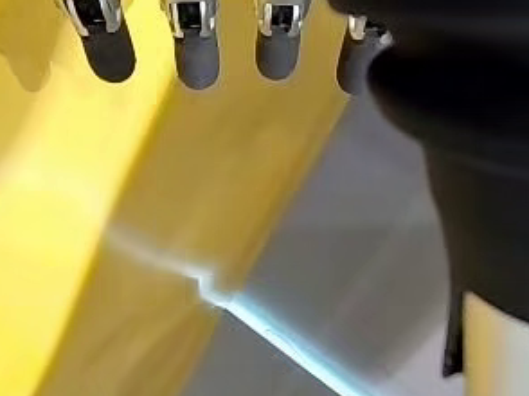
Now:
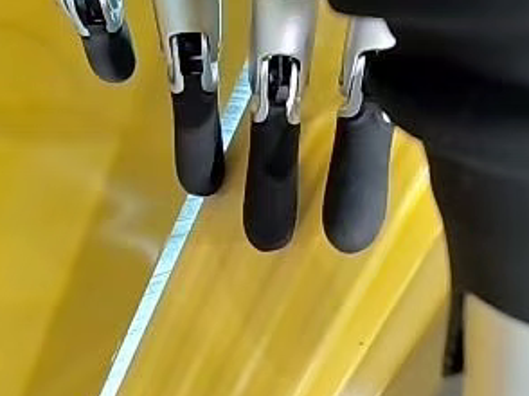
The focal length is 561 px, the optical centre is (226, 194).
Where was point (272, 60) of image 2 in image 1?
moved
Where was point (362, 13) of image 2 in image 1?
on the gripper
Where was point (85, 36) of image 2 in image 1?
on the gripper
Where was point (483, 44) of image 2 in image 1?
on the gripper
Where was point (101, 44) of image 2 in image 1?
on the gripper
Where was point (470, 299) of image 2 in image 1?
on the gripper
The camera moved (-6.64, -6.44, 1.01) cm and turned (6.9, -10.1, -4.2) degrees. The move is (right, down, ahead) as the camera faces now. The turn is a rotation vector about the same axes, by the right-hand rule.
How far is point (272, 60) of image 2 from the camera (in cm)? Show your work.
In image 1: it moved, so can't triangulate
Depth by eye ≈ 12.5 cm
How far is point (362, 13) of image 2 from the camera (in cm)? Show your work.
In image 1: it moves with the camera, so can't triangulate
Depth by eye ≈ 6.2 cm
